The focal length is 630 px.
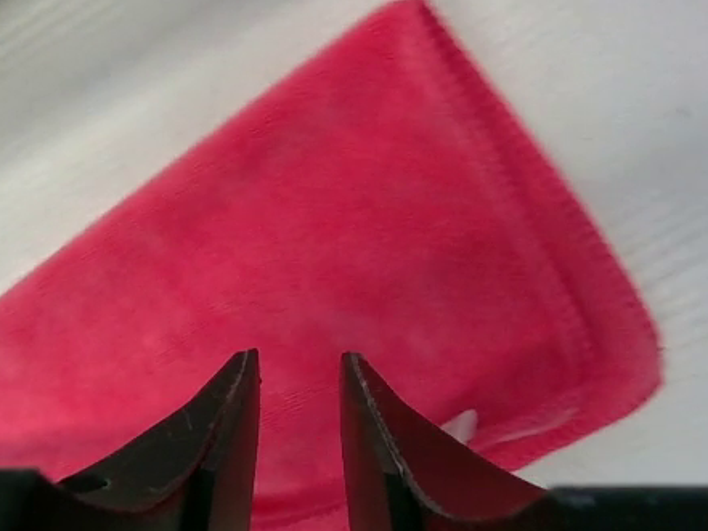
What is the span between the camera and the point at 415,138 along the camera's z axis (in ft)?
0.643

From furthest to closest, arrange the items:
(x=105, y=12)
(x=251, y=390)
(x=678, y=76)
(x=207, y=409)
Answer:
(x=105, y=12) → (x=678, y=76) → (x=251, y=390) → (x=207, y=409)

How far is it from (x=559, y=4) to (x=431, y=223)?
0.071 m

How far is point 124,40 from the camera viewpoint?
0.207 meters

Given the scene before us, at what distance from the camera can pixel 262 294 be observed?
211 mm

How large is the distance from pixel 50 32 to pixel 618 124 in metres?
0.185

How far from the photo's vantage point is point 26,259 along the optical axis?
0.226 meters

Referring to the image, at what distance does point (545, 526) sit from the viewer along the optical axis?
35 mm

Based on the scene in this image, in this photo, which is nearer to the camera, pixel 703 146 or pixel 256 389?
pixel 256 389

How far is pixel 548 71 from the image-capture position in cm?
18.9

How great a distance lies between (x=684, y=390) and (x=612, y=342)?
0.027 m

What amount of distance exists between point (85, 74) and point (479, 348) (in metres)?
0.160

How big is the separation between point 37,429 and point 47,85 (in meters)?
0.128

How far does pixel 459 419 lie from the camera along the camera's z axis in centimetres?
20.5

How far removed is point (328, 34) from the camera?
19.7 centimetres

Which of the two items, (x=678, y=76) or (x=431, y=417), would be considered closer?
(x=678, y=76)

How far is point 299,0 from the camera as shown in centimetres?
19.7

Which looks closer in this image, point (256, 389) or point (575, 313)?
point (256, 389)

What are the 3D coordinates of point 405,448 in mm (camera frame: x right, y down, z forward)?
(7, 26, 90)

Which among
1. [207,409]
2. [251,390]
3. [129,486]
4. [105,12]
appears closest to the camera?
[129,486]

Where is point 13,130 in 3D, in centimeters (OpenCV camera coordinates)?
(-12.2, -4.9, 21.9)

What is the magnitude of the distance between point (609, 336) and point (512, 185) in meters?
0.054

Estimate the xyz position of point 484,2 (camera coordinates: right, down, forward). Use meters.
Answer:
(0.037, -0.076, 0.189)
